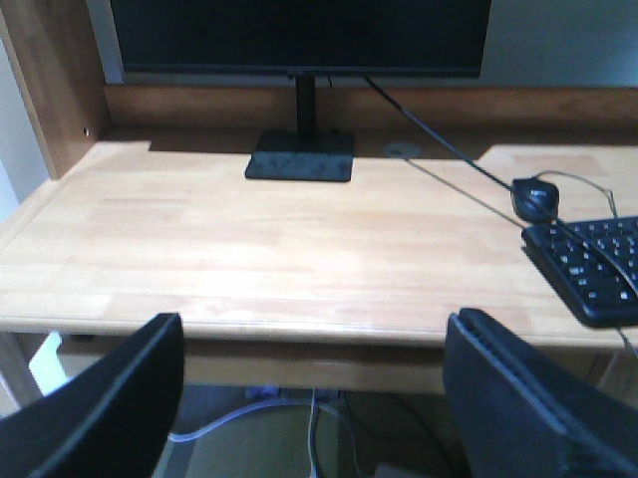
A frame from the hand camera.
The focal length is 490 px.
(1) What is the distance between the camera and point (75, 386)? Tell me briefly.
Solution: In camera coordinates, point (75, 386) has a depth of 9.0 cm.
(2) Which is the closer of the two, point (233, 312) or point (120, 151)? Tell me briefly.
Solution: Comparing point (233, 312) with point (120, 151), the nearer to the camera is point (233, 312).
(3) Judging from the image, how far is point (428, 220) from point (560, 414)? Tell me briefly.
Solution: The actual distance between point (428, 220) and point (560, 414) is close to 62.0 cm.
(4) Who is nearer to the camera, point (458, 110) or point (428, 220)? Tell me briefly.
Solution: Measured from the camera, the closer of point (458, 110) and point (428, 220) is point (428, 220).
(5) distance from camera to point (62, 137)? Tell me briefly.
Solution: From where the picture was taken, point (62, 137) is about 79.6 cm away.
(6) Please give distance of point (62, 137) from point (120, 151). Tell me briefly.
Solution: The segment joining point (62, 137) and point (120, 151) has a length of 9.9 cm.
